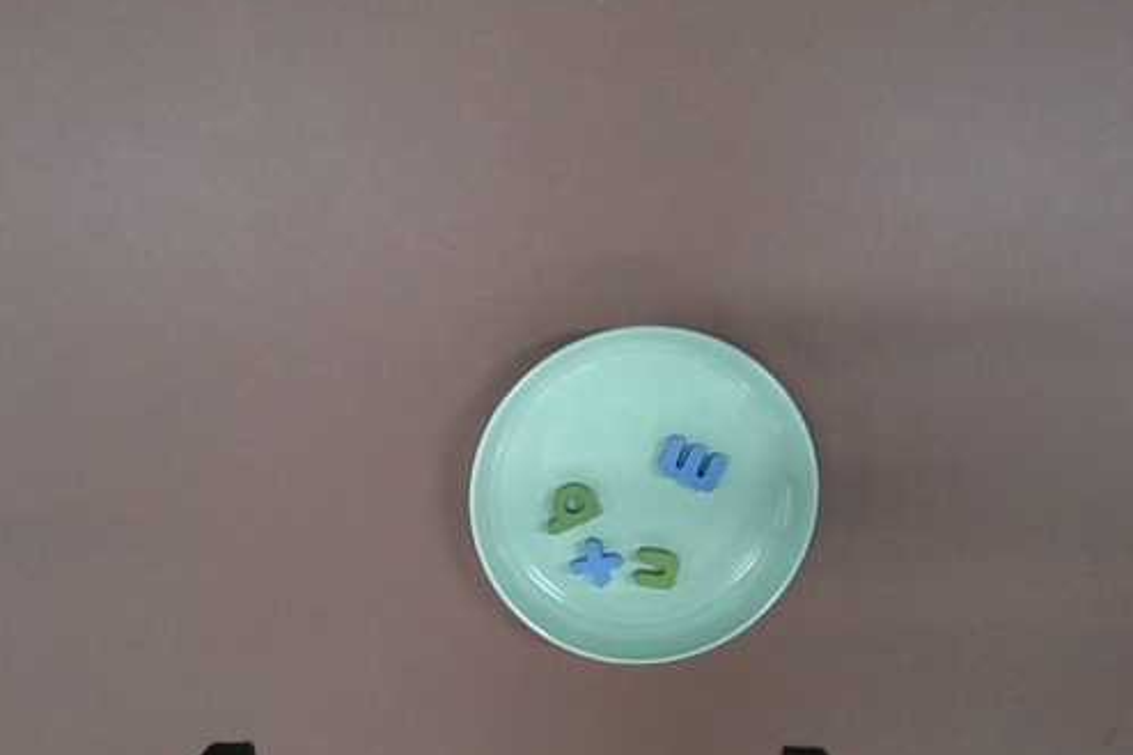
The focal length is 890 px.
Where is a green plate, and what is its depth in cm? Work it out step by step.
Pixel: (707, 531)
Edge pixels: (471, 494), (817, 494)
Size in pixels = 817 - 471 = 346 px
True size ≈ 19.9 cm
Depth = focal length × true size / size in pixels = 890 × 19.9 / 346 = 51.2 cm
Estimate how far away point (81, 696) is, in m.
0.54
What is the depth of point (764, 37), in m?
0.48
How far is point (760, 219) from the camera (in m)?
0.50
